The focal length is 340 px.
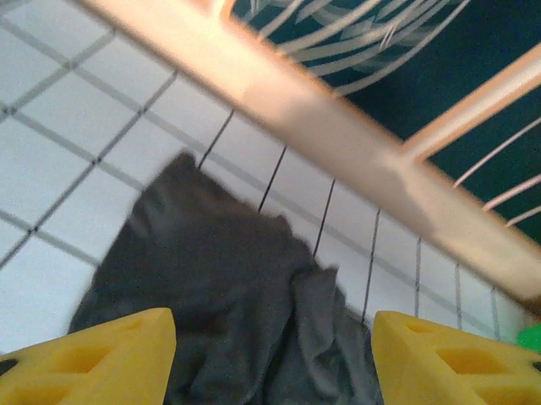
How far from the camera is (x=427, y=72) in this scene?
16.26 inches

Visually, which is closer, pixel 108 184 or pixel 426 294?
pixel 108 184

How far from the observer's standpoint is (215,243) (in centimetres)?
38.3

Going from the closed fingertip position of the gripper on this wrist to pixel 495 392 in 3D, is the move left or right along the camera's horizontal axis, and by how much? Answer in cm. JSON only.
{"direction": "right", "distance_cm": 3.8}

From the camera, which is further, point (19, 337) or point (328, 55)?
point (328, 55)

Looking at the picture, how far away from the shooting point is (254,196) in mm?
465

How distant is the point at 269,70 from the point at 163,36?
0.16 m

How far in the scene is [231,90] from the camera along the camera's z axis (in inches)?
20.20

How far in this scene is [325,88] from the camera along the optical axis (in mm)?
469

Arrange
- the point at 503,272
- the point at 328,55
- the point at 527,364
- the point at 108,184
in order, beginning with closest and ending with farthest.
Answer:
the point at 527,364 → the point at 108,184 → the point at 328,55 → the point at 503,272

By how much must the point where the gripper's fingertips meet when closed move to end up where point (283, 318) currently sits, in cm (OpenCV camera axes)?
(1.4, 8.2, 24.6)

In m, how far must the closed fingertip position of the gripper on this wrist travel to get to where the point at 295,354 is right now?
0.26

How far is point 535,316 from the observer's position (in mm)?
678

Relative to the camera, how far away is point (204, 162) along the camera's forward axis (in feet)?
1.47

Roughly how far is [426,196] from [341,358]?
0.33 metres

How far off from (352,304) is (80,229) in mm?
352

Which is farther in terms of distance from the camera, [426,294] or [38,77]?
[426,294]

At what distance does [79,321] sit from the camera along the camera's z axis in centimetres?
29.7

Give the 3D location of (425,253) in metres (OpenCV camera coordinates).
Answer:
(0.281, 0.088, 0.596)

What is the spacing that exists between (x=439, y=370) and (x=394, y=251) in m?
0.53

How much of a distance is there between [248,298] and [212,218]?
103 mm

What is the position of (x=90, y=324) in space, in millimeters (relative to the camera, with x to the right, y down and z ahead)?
(-160, 108, 297)

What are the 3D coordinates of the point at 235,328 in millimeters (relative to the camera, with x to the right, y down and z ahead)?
(-33, 121, 325)

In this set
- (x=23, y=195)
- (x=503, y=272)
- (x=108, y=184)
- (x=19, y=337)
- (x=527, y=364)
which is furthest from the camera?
(x=503, y=272)

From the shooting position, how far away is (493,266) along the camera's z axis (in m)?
0.63

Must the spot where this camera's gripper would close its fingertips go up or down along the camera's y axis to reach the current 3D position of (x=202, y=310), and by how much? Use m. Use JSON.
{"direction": "down", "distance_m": 0.074}

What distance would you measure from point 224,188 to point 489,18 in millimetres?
355
